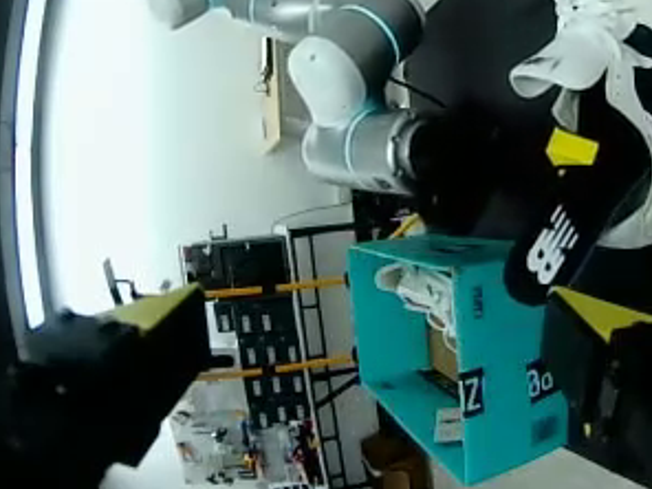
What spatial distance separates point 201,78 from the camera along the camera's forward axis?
3.11 meters

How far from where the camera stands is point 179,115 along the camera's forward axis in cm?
309.3

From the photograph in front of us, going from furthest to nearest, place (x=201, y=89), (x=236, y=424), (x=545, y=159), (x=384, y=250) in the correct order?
(x=236, y=424) → (x=201, y=89) → (x=384, y=250) → (x=545, y=159)

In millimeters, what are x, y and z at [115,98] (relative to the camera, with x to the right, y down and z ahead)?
(-1537, -966, 2977)

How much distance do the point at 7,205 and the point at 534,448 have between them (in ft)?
10.73

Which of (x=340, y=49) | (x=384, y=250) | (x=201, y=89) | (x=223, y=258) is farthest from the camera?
(x=201, y=89)

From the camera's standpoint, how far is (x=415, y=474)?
3.07 m

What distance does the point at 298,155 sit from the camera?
3.33 m

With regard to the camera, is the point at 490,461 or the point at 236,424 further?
the point at 236,424

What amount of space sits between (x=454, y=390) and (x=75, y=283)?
300.8 cm

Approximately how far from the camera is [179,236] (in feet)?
10.37

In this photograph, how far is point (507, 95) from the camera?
0.56 meters

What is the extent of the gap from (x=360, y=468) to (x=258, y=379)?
1409mm

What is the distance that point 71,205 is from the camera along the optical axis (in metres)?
2.97

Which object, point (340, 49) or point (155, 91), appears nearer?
point (340, 49)

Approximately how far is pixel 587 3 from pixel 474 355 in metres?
0.37

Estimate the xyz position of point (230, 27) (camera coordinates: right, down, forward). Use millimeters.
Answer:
(-744, -1571, 3124)

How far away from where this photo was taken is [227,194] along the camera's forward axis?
321.5 cm

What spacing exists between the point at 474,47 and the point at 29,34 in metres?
3.26

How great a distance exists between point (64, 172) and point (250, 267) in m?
1.52

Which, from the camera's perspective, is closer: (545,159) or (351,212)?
(545,159)

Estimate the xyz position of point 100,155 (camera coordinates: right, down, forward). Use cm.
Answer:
(-161.8, -55.0, 299.2)

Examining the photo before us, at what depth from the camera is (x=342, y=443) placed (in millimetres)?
3544
